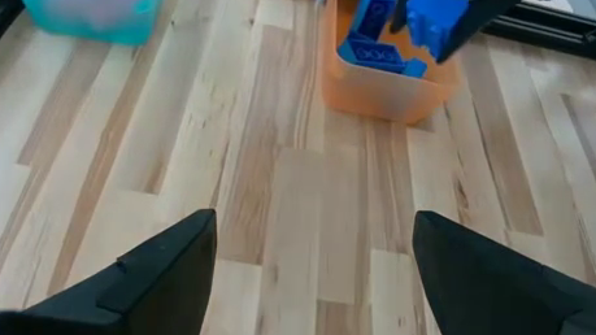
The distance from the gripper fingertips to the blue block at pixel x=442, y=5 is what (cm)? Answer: 25.4 centimetres
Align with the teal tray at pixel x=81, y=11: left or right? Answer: left
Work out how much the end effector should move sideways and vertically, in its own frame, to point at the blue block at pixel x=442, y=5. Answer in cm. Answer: right 10.3 centimetres / up 5.6 centimetres
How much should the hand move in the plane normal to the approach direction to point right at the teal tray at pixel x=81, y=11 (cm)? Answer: left 20.3 centimetres / up 5.2 centimetres
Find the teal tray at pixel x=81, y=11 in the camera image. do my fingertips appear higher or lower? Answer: lower
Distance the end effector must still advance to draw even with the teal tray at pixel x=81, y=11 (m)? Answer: 0.320 metres
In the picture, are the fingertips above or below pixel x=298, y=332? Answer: above
